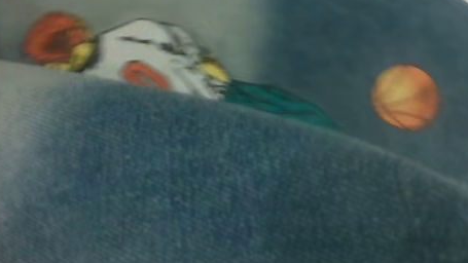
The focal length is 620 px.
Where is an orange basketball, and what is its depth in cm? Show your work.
Position in the image: (405, 97)
Edge pixels: (371, 97), (439, 97)
Size in the image = 439 - 371 = 68 px
True size ≈ 3.1 cm
Distance from the camera = focal length * true size / size in the image = 620 * 3.1 / 68 = 28.3 cm
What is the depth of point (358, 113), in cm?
28.6
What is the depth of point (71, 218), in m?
0.13
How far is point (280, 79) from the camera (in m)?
0.29
